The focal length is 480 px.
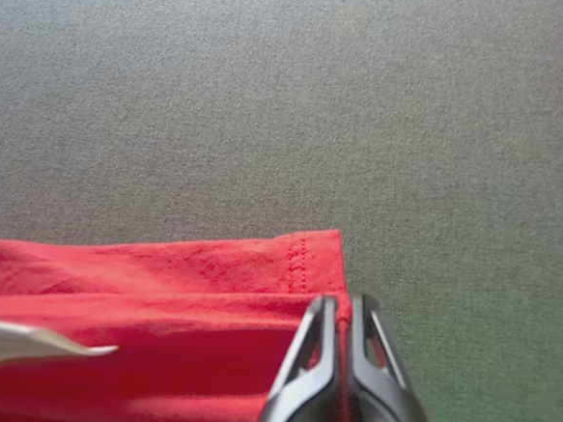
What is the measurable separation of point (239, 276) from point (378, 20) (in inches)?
6.33

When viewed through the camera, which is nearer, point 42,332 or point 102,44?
point 42,332

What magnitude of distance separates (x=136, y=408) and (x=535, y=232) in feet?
0.478

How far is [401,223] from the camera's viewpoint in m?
0.178

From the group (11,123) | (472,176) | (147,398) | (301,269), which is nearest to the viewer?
(147,398)

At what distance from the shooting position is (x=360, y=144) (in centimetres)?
20.0

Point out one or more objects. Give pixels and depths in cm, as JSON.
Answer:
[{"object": "garment", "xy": [103, 326], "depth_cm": 12.6}]

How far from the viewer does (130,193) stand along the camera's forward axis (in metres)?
0.198

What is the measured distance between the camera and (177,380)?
0.123m

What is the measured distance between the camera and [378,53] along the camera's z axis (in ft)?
0.752

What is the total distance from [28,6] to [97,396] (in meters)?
0.241

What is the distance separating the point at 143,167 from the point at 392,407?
160 mm

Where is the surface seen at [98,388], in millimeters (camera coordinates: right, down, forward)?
(-46, 45, 126)

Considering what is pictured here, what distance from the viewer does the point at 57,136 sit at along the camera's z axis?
0.721ft

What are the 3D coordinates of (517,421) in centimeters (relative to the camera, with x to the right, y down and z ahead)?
(7.4, 6.6, 14.1)

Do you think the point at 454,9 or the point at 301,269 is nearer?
the point at 301,269

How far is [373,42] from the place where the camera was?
23.4cm

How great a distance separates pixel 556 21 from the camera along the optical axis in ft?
0.767
